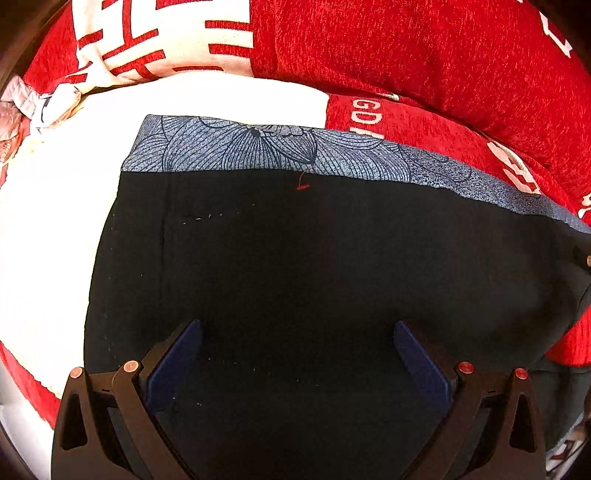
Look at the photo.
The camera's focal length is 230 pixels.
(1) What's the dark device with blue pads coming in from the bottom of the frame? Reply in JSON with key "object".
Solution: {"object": "gripper"}
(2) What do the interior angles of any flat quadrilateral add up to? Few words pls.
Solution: 360 degrees
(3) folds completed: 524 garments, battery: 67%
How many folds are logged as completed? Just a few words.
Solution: 524 garments
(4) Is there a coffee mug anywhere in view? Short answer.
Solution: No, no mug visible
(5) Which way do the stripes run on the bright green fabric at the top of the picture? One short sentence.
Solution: The fabric at the top is red with white markings, not green with stripes.
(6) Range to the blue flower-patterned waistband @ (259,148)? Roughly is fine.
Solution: 15 centimetres
